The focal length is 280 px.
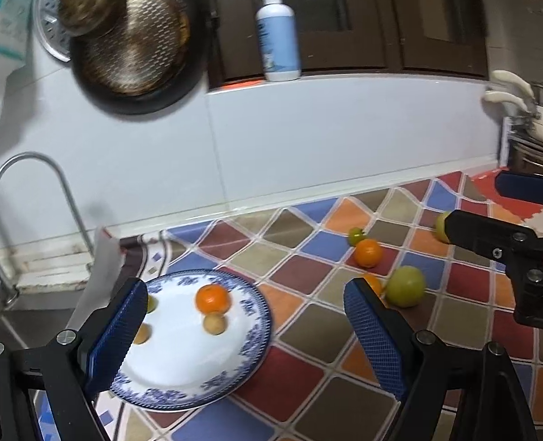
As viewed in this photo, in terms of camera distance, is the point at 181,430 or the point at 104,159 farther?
the point at 104,159

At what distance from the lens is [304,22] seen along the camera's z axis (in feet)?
1.352

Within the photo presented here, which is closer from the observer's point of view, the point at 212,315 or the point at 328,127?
the point at 212,315

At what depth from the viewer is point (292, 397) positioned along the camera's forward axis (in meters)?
0.213

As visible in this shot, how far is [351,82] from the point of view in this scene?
40.7cm

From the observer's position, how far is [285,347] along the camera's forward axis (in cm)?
26.5

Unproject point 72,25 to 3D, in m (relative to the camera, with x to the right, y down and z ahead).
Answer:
(-0.234, -0.234, 0.205)

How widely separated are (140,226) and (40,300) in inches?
9.74

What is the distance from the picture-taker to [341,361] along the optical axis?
0.241m

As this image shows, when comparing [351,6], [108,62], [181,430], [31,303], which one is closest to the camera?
[181,430]

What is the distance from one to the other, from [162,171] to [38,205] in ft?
0.861

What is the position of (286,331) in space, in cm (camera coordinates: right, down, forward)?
(1.8, 12.0, 28.4)

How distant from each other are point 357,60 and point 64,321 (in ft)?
2.257

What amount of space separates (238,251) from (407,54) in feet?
1.723

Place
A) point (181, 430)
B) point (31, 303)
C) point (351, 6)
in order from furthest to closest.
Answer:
1. point (351, 6)
2. point (31, 303)
3. point (181, 430)

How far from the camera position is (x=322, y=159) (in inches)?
18.05

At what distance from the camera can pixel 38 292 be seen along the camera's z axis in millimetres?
374

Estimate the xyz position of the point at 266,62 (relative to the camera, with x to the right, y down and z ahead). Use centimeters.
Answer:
(-0.4, -24.9, 38.8)

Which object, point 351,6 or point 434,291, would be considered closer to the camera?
point 434,291

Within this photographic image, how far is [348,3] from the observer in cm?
39.7

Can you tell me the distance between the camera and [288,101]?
40.3 centimetres

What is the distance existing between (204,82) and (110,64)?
0.142 meters
